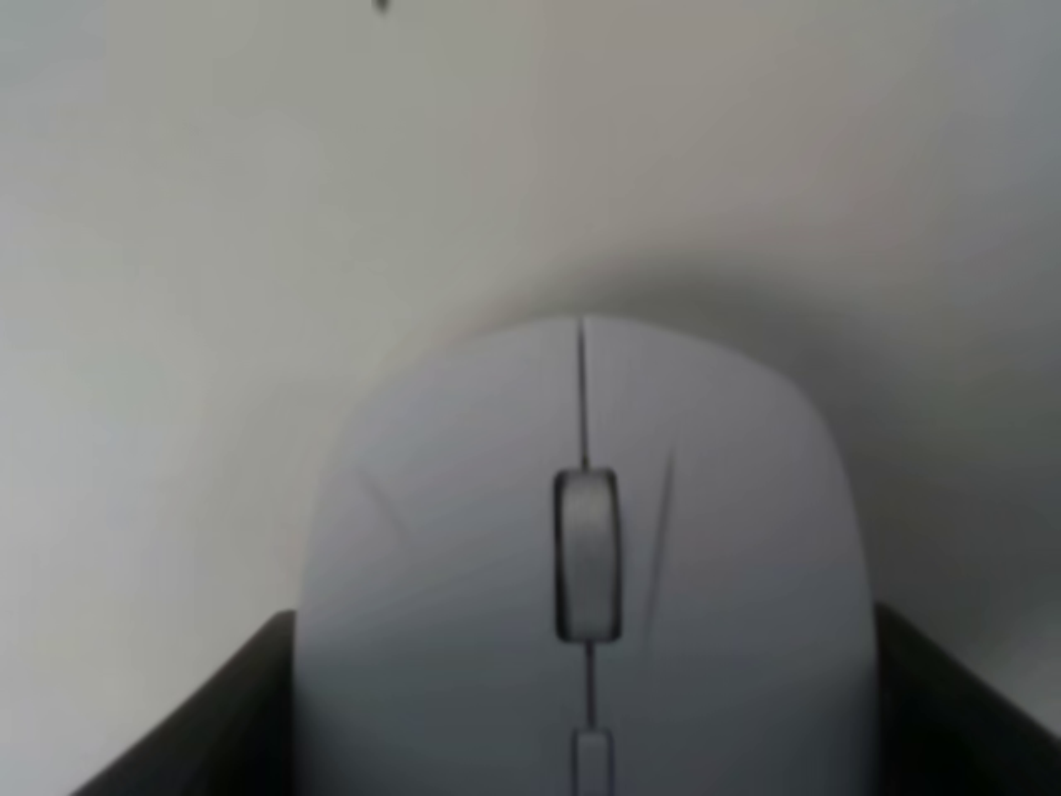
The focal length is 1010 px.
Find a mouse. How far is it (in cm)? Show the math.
Location: (587, 584)
Endpoints: (307, 555), (862, 555)
Span in pixels = 862 − 307 = 555 px
Actual span ≈ 5.4 cm
Distance from the camera = focal length × actual span / span in pixels = 1010 × 5.4 / 555 = 9.8 cm
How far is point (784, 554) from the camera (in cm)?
9.5
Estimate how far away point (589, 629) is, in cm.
9.2
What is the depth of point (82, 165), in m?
0.117
